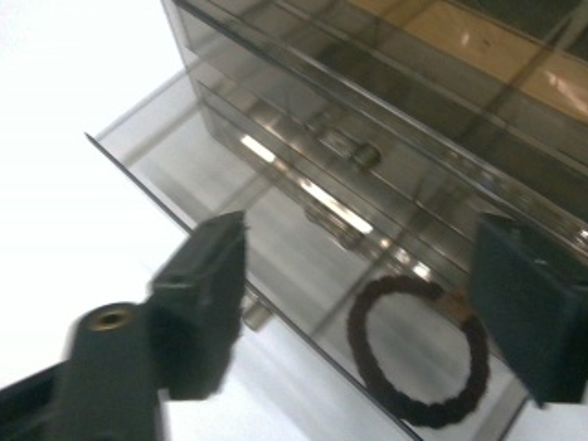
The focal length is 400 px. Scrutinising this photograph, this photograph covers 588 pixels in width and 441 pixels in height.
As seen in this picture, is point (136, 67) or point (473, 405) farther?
point (136, 67)

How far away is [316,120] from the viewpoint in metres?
0.17

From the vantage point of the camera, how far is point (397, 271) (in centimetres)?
22.3

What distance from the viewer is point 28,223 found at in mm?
257

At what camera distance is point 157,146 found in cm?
28.1

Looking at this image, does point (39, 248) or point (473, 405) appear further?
point (39, 248)

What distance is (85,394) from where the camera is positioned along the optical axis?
2.06 inches

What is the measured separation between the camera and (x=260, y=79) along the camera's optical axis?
0.611ft

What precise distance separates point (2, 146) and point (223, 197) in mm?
166

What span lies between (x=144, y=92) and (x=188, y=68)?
94mm

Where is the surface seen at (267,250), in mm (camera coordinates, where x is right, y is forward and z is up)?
(-15, 236, -18)

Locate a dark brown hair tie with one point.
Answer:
[418, 351]

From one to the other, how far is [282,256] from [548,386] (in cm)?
17.4

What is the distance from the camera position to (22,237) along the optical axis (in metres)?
0.25

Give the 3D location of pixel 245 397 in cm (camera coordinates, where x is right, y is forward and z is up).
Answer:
(-2.4, 19.8, -8.7)

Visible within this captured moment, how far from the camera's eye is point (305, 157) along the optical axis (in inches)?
7.98

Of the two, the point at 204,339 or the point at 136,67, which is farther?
the point at 136,67

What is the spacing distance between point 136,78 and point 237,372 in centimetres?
23.7
